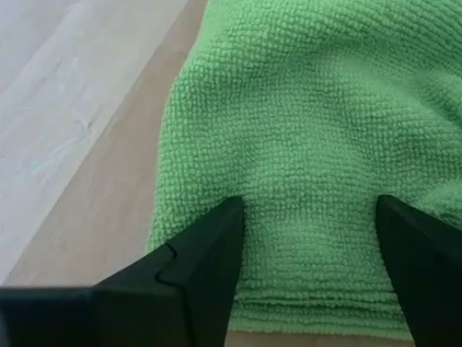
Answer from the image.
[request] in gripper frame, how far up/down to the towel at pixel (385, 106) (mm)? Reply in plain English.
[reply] The up/down move of the end effector in its own frame that lines it up with the towel at pixel (385, 106) is 32 millimeters up.
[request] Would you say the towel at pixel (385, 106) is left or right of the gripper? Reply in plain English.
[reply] Measured against the claw, the towel at pixel (385, 106) lies right.
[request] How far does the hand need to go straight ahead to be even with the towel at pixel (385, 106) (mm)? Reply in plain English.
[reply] To be level with the towel at pixel (385, 106), the gripper must still advance 9 millimeters.
